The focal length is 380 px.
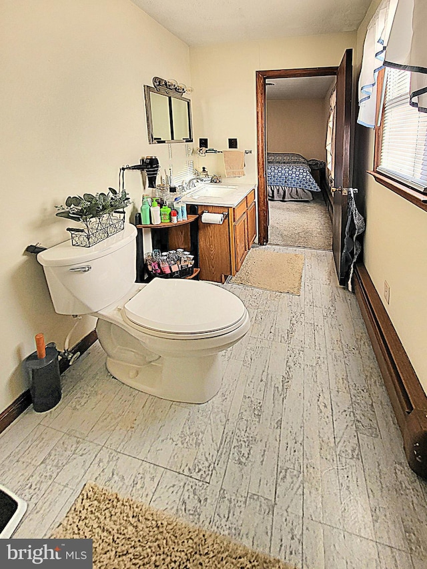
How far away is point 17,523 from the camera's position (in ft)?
4.37

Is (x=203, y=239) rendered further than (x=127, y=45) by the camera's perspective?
Yes

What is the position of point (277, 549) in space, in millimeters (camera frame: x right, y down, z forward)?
(211, 870, 1229)

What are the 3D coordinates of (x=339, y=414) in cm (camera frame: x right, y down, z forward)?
(61, 63, 181)

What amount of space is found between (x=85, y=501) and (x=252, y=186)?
3341 mm

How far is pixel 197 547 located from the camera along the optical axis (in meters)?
1.24

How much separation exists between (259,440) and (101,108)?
2.12 metres

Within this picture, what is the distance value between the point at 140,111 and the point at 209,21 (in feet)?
3.36

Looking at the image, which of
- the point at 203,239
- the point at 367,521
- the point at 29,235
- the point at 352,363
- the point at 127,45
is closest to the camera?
the point at 367,521

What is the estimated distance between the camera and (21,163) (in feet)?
5.75

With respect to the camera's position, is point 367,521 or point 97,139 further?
point 97,139

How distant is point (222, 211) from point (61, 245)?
156 cm

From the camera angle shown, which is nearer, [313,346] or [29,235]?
[29,235]

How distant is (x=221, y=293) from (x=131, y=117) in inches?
62.7

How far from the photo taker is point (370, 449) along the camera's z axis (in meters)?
1.59

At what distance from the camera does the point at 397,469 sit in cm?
149

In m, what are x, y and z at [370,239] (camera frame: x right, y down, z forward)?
(1.22, -0.35, 2.91)

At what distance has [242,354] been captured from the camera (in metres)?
2.32

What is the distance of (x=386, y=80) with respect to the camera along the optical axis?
2.46m

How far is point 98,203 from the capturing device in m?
1.97

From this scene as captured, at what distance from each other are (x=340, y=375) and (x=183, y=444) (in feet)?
3.17

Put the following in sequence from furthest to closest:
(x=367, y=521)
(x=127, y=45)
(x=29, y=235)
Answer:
(x=127, y=45) → (x=29, y=235) → (x=367, y=521)

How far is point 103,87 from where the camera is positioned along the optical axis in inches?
92.5
